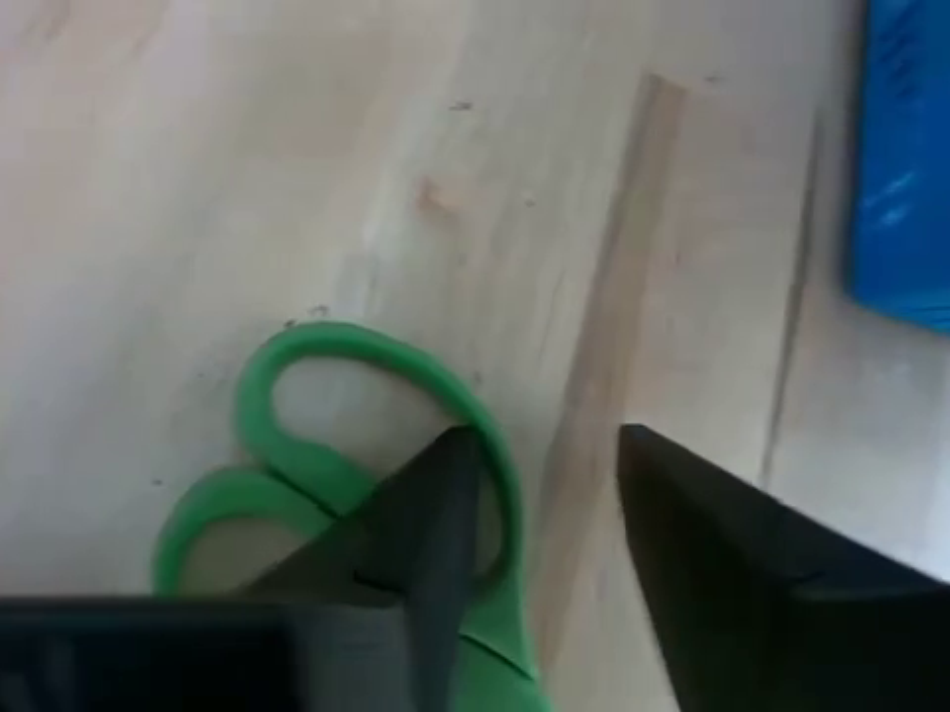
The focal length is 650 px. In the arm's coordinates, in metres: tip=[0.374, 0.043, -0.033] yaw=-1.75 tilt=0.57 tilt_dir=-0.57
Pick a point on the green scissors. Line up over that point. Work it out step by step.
Green scissors: at (325, 475)
Where the gripper would land: (559, 463)
Error right in the image ≈ -0.038 m
Error up in the image ≈ -0.002 m
Image right, in the arm's axes = (cos(yaw), sin(yaw)) = (cos(-1.75), sin(-1.75)) = (-0.178, -0.984)
Image up, in the arm's axes = (-sin(yaw), cos(yaw)) = (0.984, -0.178)
Move = error right · image right + error up · image up = -0.038 · (-0.178, -0.984) + (-0.002) · (0.984, -0.178) = (0.005, 0.038) m
New position = tip + move = (0.374, 0.043) + (0.005, 0.038) = (0.379, 0.081) m
Length of the move = √(0.005² + 0.038²) = 0.038 m
Lined up before the move (within 0.02 m)? 0.038 ≥ 0.02, so no
